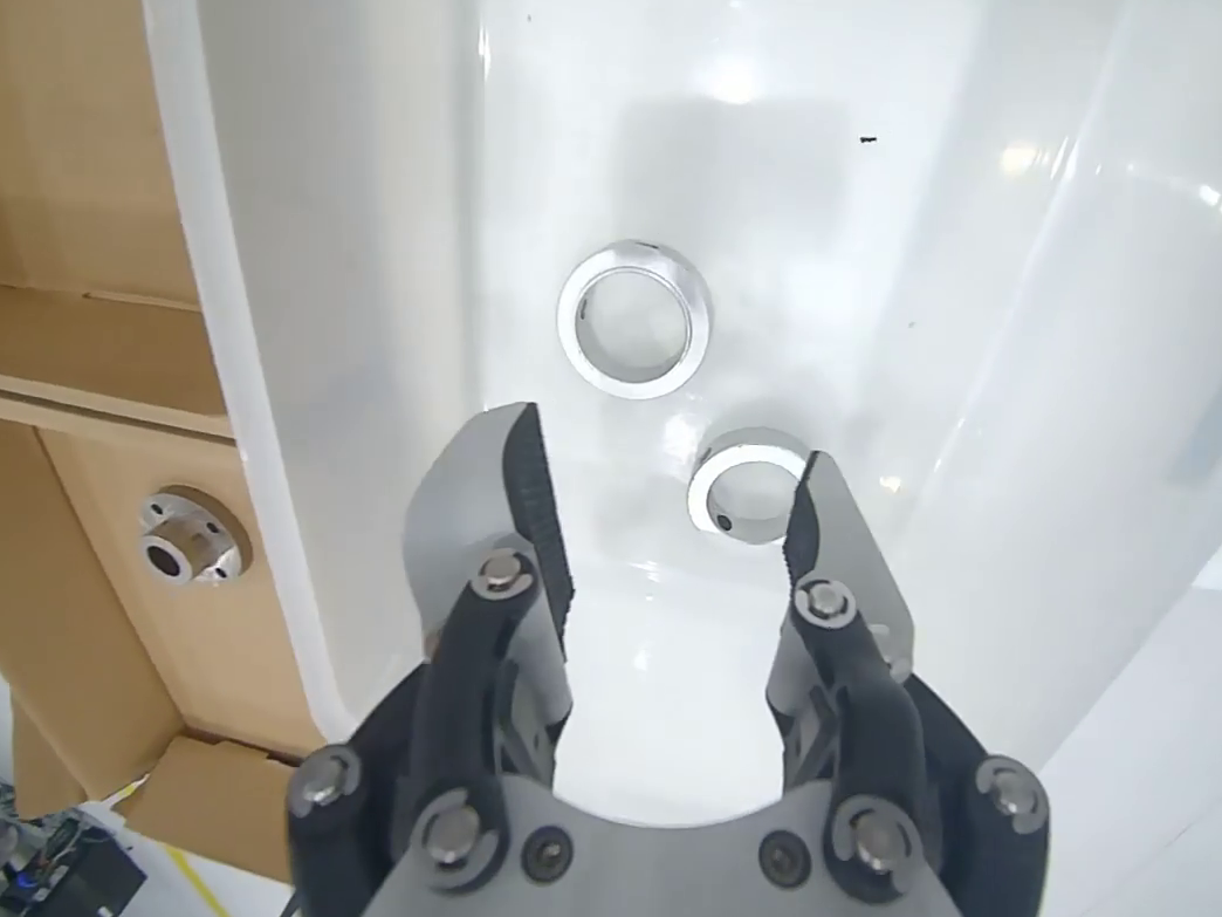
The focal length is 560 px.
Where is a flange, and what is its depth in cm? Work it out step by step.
Location: (182, 548)
Opposite edges: (196, 490), (196, 582)
Size in pixels = 582 - 490 = 92 px
Actual size: about 4.4 cm
Distance = focal length * actual size / size in pixels = 560 * 4.4 / 92 = 26.8 cm
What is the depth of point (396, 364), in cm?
20.5
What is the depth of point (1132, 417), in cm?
18.4
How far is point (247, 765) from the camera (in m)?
0.36
